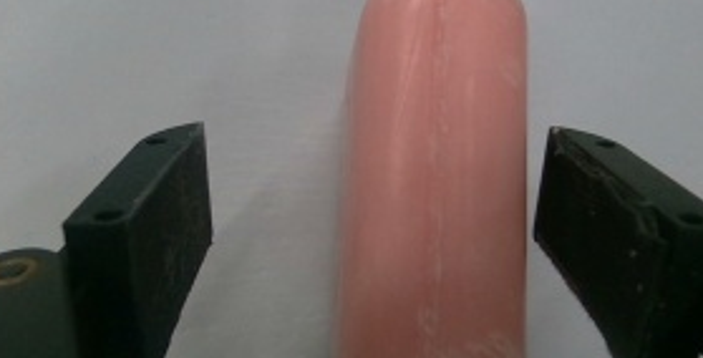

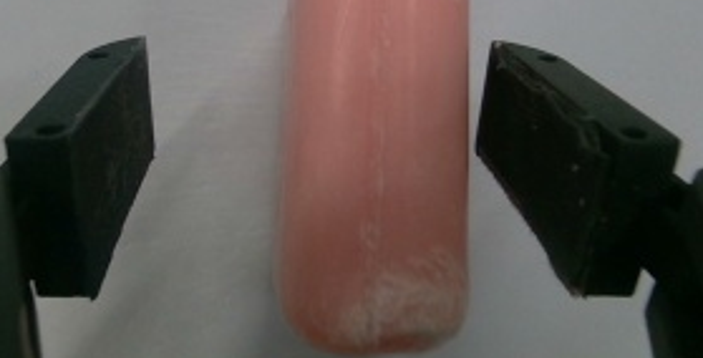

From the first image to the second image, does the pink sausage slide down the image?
no
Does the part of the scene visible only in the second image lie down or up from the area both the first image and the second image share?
down
